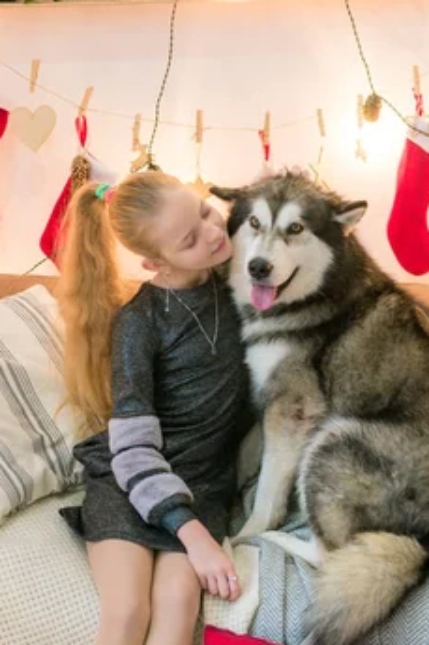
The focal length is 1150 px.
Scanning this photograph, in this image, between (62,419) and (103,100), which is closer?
(62,419)

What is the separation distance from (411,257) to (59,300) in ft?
3.29

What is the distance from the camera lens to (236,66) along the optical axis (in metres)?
3.13

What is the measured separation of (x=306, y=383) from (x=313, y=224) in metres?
0.33

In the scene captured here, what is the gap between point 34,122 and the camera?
10.2ft

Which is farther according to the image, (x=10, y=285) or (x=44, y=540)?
(x=10, y=285)

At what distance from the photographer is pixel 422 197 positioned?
299 cm

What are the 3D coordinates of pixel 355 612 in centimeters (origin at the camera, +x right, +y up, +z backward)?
(25, -51, -200)

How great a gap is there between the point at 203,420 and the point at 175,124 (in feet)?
3.65

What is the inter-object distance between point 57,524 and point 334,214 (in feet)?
2.81

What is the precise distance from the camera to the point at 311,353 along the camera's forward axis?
2399 millimetres

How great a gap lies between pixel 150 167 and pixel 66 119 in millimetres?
351

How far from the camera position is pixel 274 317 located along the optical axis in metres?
2.40

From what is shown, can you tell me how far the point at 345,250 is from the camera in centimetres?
244

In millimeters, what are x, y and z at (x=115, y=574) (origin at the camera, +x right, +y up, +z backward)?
(-180, -458, -2073)

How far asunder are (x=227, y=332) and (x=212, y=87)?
987mm

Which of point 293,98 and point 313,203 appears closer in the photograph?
point 313,203

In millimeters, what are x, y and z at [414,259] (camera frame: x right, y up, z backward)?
(527, 164, -3028)

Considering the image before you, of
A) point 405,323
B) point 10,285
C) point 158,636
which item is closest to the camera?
point 158,636

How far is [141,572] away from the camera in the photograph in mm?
2083

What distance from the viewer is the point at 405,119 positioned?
3058 mm

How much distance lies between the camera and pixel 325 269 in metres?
2.41

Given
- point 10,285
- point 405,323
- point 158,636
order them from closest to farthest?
1. point 158,636
2. point 405,323
3. point 10,285
